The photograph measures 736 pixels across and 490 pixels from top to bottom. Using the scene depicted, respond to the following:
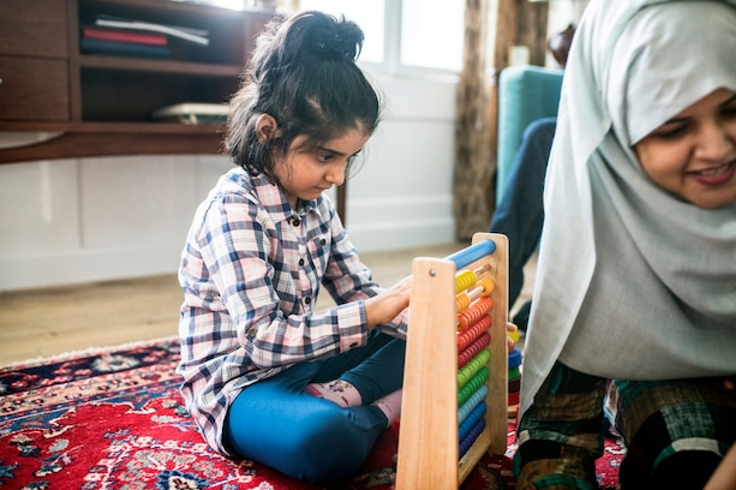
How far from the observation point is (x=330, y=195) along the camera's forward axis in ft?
9.36

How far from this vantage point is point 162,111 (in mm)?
2143

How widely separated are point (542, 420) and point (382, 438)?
275mm

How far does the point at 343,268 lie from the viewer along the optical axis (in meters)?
1.23

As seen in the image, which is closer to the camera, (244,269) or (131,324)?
(244,269)

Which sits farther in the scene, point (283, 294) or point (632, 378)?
point (283, 294)

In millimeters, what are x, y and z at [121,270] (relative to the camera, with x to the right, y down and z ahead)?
(-824, 86, 2324)

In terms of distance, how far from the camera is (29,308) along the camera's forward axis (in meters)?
1.91

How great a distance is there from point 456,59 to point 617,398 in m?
2.57

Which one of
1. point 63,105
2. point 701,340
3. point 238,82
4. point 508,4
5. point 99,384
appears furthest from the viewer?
point 508,4

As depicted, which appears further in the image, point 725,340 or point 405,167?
point 405,167

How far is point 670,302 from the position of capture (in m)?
0.86

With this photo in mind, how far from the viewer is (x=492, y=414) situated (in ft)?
3.54

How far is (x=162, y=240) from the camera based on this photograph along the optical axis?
2404 millimetres

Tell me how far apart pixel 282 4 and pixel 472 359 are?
1959 millimetres

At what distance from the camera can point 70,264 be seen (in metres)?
2.22

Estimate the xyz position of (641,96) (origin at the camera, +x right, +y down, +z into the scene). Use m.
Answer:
(0.31, -0.17, 0.78)

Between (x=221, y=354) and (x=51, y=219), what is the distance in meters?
1.38

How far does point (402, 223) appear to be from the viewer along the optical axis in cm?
310

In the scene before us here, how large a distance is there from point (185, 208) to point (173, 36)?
2.06 ft

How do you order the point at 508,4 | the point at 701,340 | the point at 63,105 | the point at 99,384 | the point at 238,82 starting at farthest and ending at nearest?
the point at 508,4 > the point at 238,82 > the point at 63,105 > the point at 99,384 > the point at 701,340

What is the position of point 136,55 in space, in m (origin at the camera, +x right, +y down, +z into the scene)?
(-0.64, -0.52, 1.91)

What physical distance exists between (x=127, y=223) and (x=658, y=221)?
1.87m
